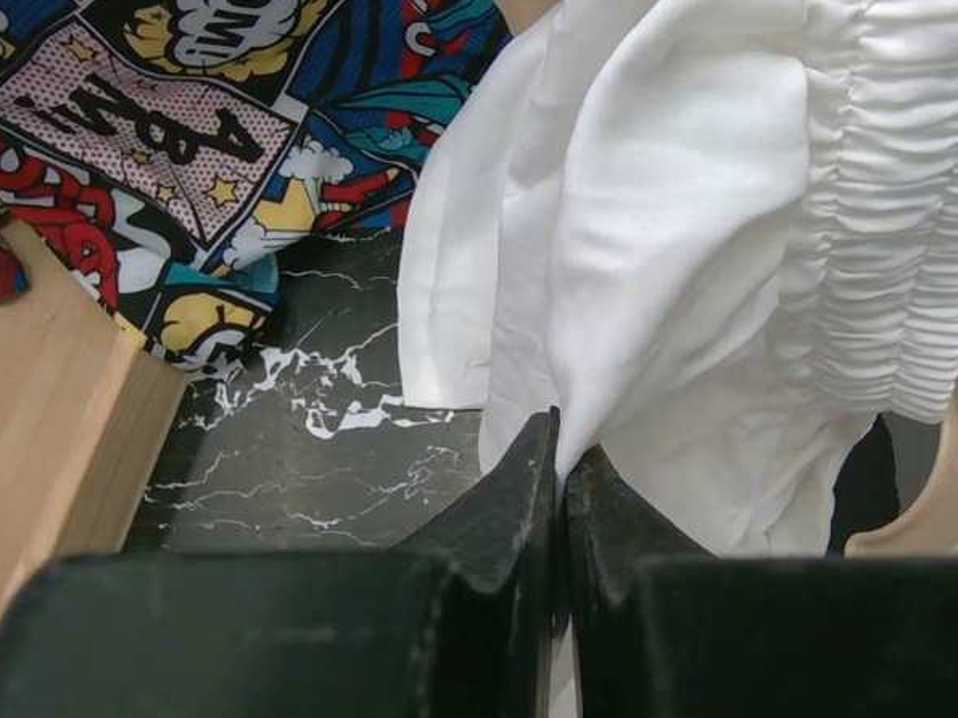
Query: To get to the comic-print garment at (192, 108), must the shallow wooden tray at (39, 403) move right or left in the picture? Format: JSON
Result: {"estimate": "right"}
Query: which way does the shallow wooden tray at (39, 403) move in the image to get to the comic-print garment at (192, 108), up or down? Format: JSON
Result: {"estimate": "up"}
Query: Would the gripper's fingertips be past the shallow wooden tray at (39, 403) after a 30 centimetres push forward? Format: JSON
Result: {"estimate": true}
